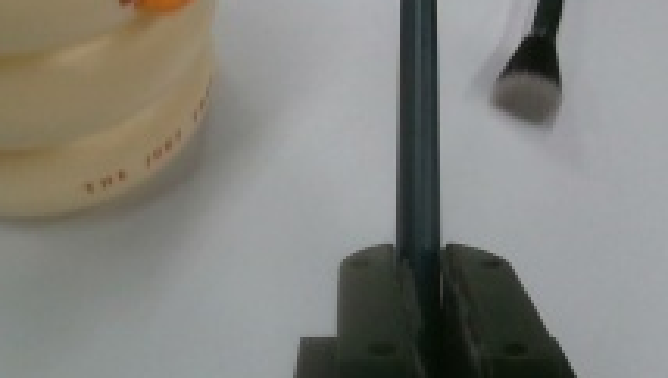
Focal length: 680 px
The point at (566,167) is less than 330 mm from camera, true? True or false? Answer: True
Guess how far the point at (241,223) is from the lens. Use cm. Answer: 20.7 cm
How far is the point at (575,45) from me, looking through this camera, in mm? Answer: 276 mm
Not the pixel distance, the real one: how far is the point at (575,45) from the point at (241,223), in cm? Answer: 15.9 cm
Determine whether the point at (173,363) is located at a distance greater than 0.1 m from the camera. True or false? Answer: True
